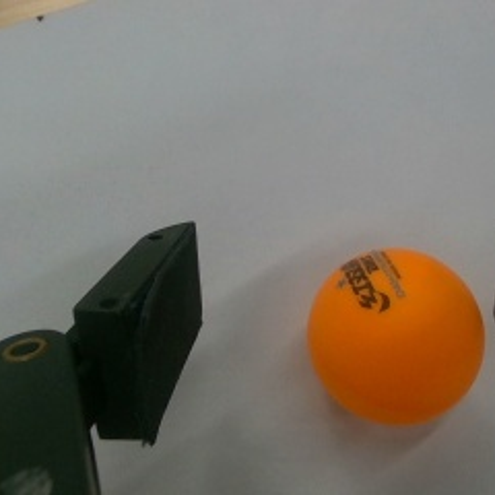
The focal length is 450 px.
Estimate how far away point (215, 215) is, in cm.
13.9
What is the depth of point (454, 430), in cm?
11.6
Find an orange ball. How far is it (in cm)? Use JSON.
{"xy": [394, 318], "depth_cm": 8.9}
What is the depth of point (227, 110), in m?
0.159
